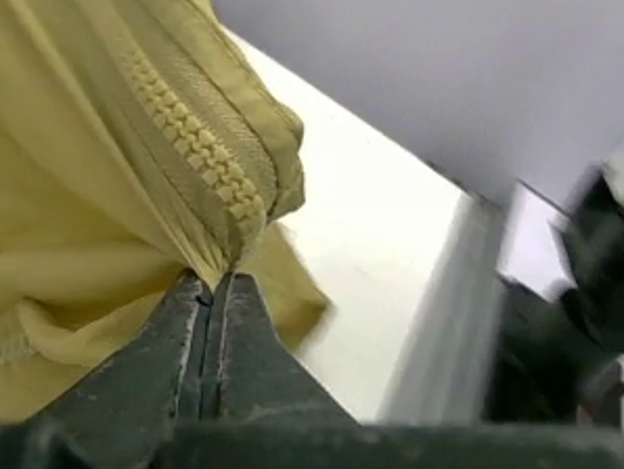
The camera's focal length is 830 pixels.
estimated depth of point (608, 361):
543 mm.
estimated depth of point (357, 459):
35 mm.
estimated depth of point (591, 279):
501 mm.
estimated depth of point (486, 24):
765 mm.
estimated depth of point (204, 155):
138 mm.
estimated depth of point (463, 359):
560 mm.
